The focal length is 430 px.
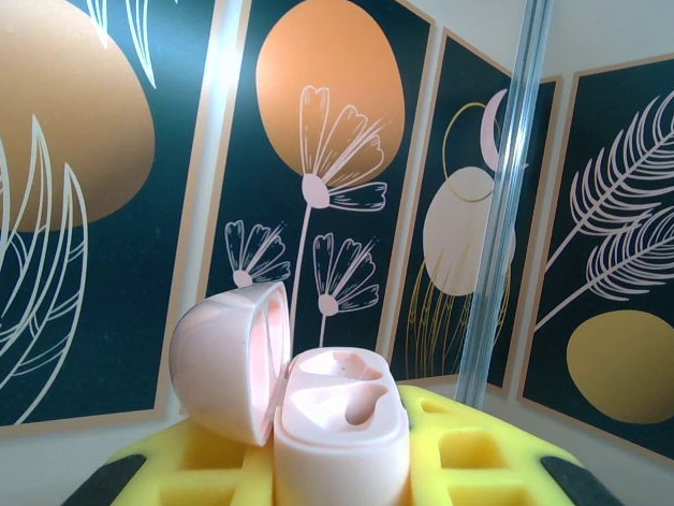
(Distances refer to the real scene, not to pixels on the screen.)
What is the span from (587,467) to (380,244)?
1.674 feet

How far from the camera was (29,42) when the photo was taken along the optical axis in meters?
0.391

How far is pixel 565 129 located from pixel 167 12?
70.0 centimetres

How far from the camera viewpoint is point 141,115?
456 mm

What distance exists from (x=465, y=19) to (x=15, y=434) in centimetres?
87.4

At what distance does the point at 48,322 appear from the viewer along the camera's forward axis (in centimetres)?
42.9

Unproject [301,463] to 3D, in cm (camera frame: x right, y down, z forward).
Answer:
(-0.5, 3.1, 6.1)

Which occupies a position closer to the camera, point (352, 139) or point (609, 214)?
point (352, 139)

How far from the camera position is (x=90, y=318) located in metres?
0.452

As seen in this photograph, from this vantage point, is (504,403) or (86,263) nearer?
(86,263)

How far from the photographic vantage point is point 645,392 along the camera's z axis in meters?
0.654

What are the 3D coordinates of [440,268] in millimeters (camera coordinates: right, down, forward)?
(194, 28, 795)

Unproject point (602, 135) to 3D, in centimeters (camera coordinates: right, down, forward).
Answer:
(46.7, -20.6, 74.1)

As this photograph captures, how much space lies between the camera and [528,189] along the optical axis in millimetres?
838

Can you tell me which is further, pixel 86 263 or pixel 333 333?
pixel 333 333

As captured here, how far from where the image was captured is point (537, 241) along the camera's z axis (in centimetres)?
81.4

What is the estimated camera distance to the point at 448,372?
85.5 centimetres

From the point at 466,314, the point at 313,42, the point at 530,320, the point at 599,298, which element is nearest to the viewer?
the point at 313,42

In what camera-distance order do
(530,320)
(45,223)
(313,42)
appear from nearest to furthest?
(45,223) < (313,42) < (530,320)

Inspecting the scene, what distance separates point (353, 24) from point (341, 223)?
286 millimetres

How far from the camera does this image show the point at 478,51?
2.563 ft

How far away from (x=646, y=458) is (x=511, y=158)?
560 millimetres

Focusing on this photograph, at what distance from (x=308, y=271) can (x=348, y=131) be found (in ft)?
0.698
